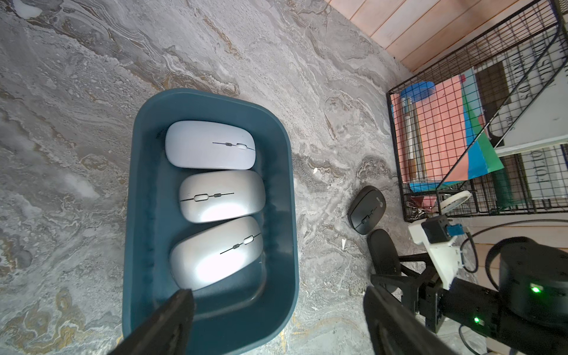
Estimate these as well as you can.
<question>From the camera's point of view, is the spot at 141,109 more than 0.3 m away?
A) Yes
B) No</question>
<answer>B</answer>
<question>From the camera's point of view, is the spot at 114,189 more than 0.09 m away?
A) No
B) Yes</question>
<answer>B</answer>
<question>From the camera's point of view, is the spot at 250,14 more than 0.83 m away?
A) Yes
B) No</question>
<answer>B</answer>
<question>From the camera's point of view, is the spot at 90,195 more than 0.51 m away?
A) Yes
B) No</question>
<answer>B</answer>
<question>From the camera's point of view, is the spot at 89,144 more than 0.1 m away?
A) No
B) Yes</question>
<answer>B</answer>
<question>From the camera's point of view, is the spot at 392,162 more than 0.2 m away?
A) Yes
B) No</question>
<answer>A</answer>
